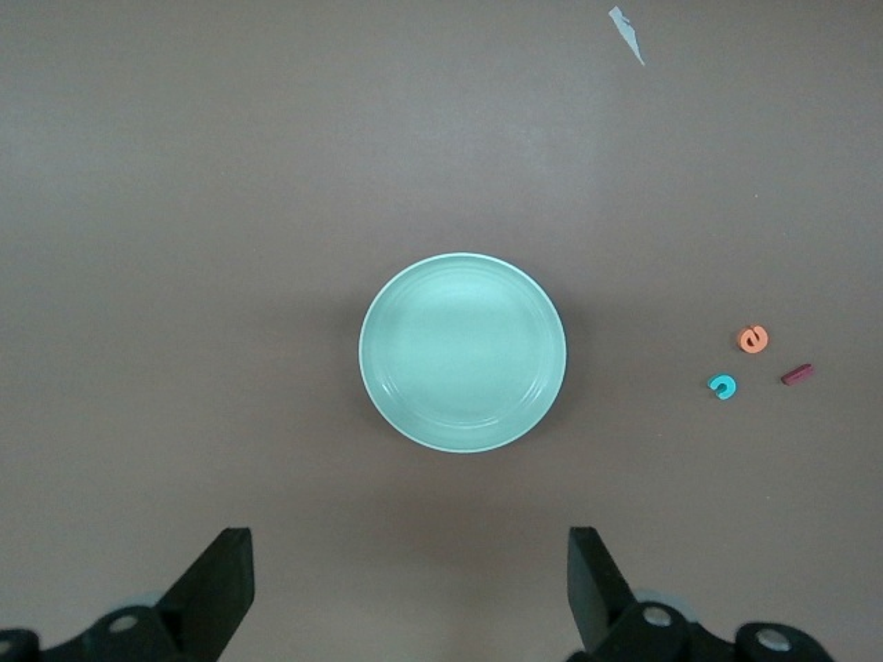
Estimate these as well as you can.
The green plate near (x=461, y=344) is the destination. Which way should the paper scrap be pushed: left or right? left
Hey, can you tell me if the green plate near (x=461, y=344) is wider than 20 in? True or false? False
which way does the green plate near (x=461, y=344) move in the image to get to the paper scrap, up or down? up
